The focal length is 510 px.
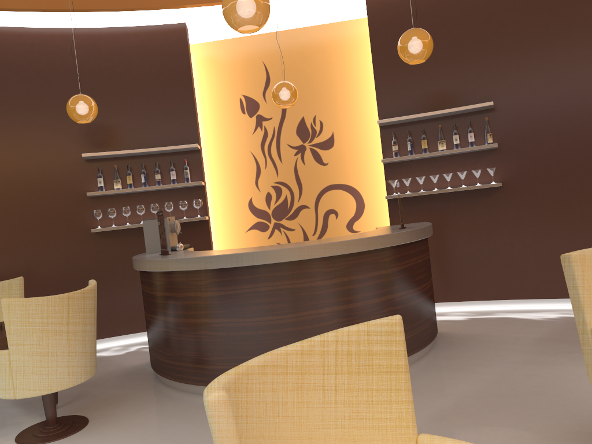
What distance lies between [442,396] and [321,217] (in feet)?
12.3

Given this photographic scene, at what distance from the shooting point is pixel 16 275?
5785 millimetres

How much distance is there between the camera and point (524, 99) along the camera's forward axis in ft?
18.2

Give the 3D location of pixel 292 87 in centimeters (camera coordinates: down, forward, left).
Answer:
(-145, 551, 4)

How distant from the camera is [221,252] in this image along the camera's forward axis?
4025 mm

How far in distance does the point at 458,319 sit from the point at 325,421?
4.43m

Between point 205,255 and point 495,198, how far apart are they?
3.47 m

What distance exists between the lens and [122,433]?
11.3ft

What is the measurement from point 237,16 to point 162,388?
301cm

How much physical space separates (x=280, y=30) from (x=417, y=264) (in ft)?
14.1

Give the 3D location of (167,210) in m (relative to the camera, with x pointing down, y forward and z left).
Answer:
(-0.13, 6.12, 1.54)

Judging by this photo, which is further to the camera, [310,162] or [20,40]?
[310,162]

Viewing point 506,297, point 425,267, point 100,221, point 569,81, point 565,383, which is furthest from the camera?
point 100,221

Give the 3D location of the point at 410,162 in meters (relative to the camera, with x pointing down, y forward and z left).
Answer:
(-0.70, 6.01, -1.34)

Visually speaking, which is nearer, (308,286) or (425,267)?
(308,286)

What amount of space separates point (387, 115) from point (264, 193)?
6.53 ft

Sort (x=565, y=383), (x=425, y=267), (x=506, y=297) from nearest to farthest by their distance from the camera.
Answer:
(x=565, y=383)
(x=425, y=267)
(x=506, y=297)

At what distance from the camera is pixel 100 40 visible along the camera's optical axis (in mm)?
6134

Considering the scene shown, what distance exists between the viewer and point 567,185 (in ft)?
17.7

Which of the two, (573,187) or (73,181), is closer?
(573,187)

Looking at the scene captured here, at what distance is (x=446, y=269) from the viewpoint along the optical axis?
5.96 m

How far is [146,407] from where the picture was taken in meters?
3.89

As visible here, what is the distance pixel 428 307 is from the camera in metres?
4.46
